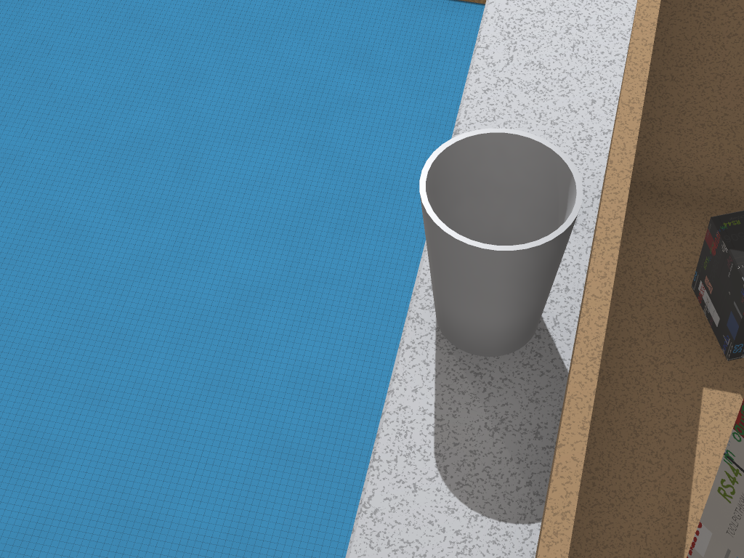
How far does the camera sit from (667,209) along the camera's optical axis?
0.835 metres

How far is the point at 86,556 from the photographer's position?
1.723 metres

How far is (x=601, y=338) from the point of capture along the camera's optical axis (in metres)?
0.575

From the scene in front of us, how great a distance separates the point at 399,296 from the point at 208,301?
0.249 meters

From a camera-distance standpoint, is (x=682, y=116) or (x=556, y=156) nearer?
(x=556, y=156)

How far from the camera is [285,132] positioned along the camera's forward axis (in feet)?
7.004

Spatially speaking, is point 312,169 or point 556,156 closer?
point 556,156

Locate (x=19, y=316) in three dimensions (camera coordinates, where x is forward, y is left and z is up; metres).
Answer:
(1.933, 0.454, -0.048)

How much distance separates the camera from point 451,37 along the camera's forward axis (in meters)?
2.257

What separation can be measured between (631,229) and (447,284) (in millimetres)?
143

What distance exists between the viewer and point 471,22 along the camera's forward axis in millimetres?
2277

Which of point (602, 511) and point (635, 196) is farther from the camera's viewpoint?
point (635, 196)

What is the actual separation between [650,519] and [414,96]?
151.4 cm

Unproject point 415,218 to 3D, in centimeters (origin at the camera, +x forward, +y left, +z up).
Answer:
(203.7, -5.9, 8.2)

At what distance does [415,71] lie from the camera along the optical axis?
221.2cm

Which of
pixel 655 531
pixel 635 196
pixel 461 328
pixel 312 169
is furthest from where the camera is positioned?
pixel 312 169

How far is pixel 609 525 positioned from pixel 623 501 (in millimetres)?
15

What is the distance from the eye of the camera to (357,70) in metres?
2.213

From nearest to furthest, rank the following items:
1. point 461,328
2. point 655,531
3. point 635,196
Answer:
point 655,531 < point 461,328 < point 635,196

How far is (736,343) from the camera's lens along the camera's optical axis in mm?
760

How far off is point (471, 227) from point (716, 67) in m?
0.147

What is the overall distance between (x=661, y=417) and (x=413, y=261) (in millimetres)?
1246

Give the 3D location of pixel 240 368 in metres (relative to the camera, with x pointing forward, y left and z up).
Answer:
(1.885, 0.165, -0.112)
